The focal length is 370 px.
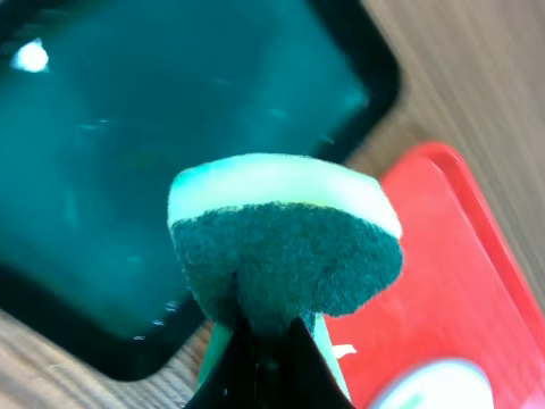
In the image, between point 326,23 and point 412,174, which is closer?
point 326,23

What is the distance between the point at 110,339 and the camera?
235mm

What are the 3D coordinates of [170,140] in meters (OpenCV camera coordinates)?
(-0.065, -0.041, 0.235)

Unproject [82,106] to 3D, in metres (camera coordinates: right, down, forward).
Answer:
(-0.110, -0.057, 0.213)

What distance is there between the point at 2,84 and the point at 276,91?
160 mm

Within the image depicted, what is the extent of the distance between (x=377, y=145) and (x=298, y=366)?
0.26m

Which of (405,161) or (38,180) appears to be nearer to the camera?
(38,180)

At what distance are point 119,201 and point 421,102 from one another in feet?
0.82

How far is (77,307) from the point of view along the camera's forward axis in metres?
0.23

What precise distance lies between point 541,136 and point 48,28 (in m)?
0.44

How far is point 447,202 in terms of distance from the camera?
0.34m

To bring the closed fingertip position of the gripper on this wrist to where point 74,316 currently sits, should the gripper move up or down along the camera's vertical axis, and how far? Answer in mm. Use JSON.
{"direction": "down", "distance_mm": 35}

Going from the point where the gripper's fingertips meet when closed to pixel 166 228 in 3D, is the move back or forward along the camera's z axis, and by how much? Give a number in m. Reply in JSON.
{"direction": "forward", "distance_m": 0.148}

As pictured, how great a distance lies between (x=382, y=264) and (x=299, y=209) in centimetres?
2.5

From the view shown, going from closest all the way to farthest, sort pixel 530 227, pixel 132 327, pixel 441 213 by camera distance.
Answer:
pixel 132 327
pixel 441 213
pixel 530 227

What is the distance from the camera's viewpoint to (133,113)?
0.22 metres

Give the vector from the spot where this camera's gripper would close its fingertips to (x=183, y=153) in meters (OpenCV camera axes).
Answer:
(-0.057, -0.067, 0.145)

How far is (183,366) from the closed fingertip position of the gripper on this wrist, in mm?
200

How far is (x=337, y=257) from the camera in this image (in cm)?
8.3

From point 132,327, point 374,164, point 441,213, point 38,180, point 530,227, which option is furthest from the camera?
point 530,227

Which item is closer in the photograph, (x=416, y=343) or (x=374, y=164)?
(x=374, y=164)

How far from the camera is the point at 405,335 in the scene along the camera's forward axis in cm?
34.7

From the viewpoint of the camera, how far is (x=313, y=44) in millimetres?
261

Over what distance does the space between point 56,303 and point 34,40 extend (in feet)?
0.49

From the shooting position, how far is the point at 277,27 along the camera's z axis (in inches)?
9.82

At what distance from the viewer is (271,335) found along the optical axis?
0.09 meters

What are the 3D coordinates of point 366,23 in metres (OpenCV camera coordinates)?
(0.061, -0.118, 0.239)
